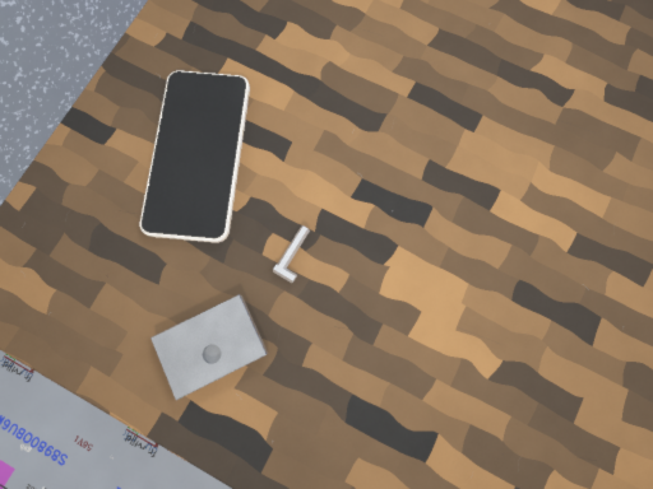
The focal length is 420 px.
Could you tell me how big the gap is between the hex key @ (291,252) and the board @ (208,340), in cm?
Around 3.1 centimetres.
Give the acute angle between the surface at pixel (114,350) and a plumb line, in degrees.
Around 90°.
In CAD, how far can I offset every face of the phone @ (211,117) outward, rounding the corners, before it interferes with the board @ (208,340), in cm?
Around 4.8 centimetres.
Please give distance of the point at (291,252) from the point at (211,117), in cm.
Around 13.9 centimetres.
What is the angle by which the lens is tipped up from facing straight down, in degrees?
Around 12°.
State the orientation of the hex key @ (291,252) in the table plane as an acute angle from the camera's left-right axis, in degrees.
Around 59°.
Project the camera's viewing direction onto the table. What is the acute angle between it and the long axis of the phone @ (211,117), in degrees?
Around 6°.
